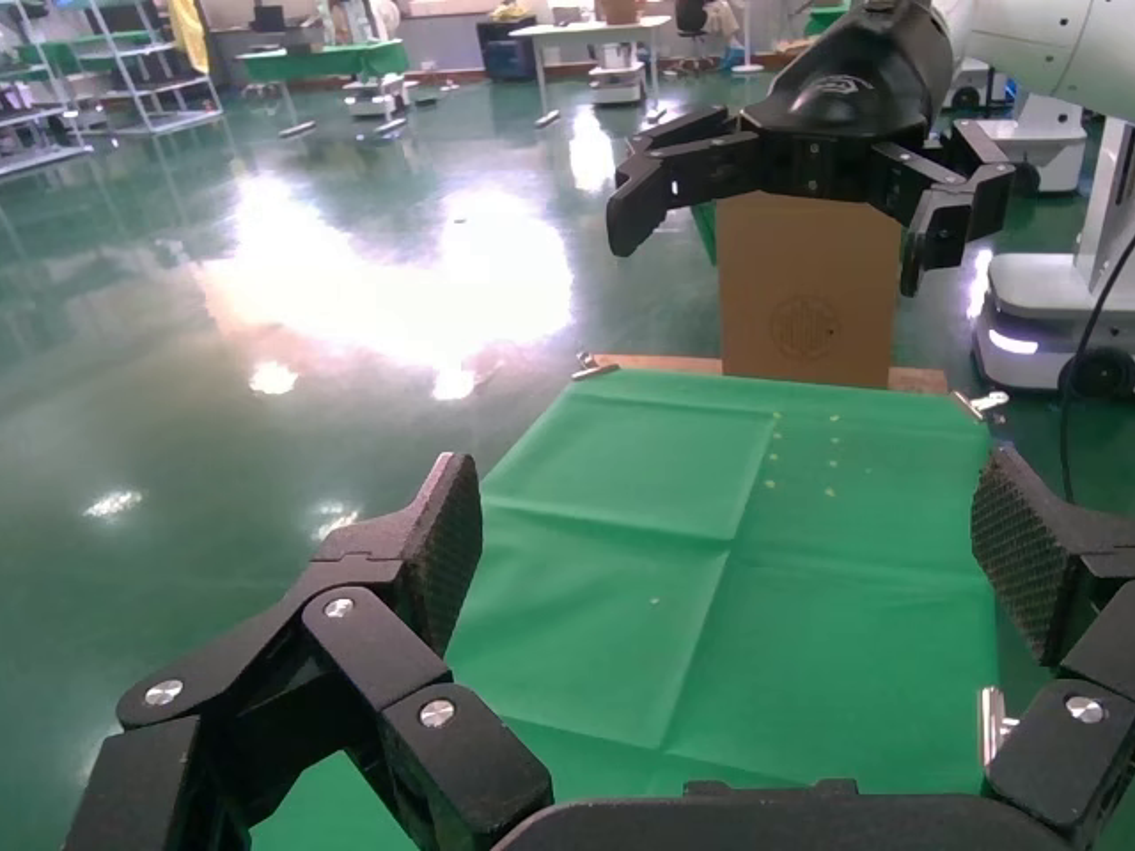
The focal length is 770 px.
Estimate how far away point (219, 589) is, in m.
1.714
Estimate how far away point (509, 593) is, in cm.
77.0
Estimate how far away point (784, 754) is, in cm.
62.8
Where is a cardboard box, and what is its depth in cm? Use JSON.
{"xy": [807, 265], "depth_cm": 165.2}
